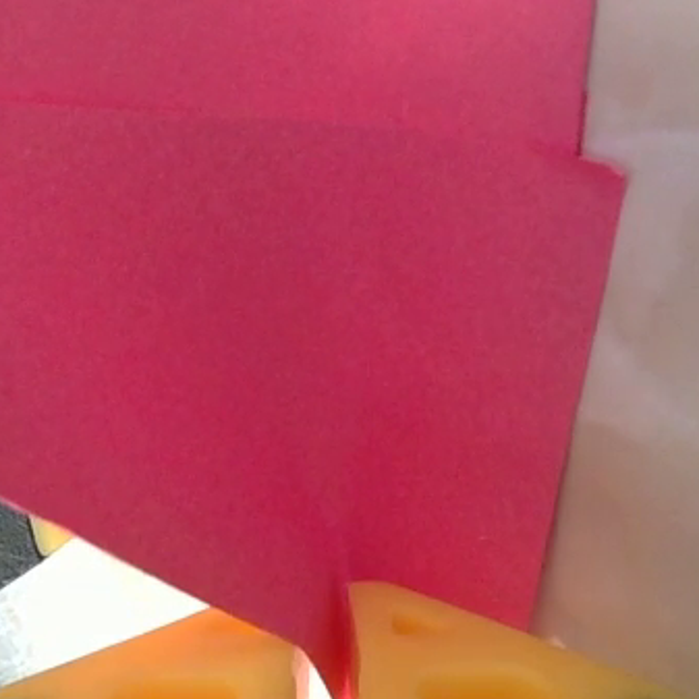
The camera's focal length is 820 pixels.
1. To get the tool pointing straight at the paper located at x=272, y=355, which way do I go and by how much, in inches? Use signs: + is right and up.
-0.2, +1.4
